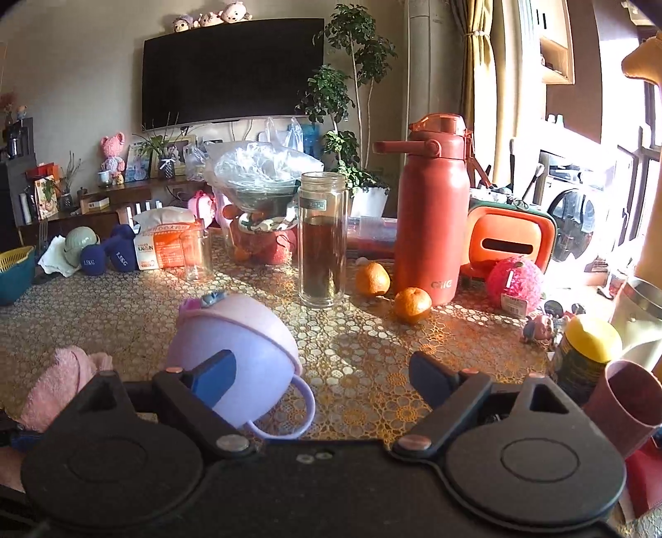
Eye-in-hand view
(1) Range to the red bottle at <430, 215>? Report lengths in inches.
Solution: About 14.9 inches.
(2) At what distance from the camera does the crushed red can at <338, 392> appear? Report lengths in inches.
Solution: I'd need a view that shows the crushed red can, and this one doesn't.
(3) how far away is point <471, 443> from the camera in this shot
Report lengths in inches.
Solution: It's about 2.0 inches away.
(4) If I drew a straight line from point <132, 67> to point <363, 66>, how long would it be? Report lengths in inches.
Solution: Around 63.7 inches, point to point.
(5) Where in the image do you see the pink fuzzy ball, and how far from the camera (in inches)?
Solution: <514, 281>, 15.3 inches
